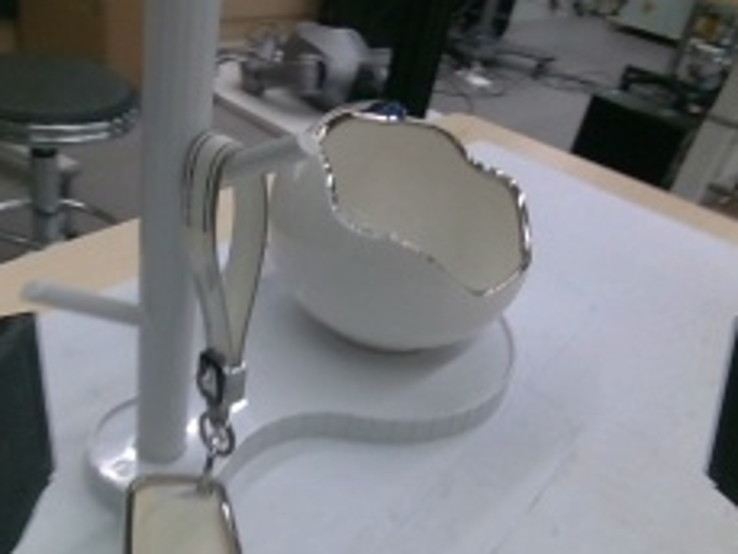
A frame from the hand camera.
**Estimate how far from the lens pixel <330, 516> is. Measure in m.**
That's 0.283 m.

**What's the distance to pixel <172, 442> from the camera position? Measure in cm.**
About 26.8 cm from the camera.

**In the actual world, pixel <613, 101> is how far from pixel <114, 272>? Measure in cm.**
My estimate is 194.8 cm.

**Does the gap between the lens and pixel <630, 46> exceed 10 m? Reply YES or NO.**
NO.

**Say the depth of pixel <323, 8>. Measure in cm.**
315.9 cm from the camera.

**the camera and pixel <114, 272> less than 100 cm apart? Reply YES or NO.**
YES.

